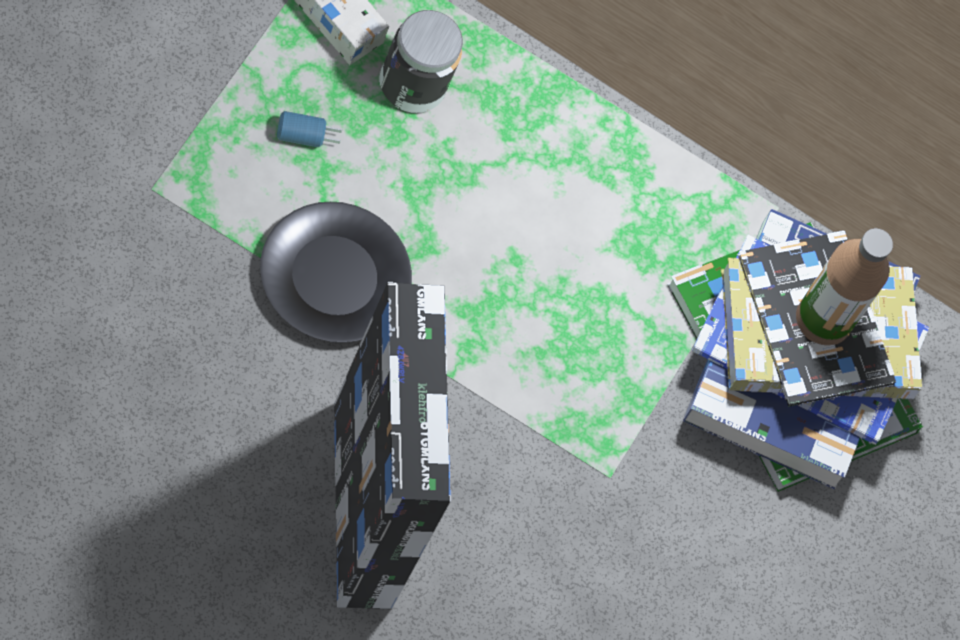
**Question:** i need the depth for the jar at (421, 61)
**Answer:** 3.94 m

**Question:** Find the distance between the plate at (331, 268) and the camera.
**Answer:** 3.94 m

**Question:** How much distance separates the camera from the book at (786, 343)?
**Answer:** 3.89 m

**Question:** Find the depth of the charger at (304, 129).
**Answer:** 3.97 m

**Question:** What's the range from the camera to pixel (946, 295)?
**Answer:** 5.08 m

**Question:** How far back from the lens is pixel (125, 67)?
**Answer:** 3.99 m

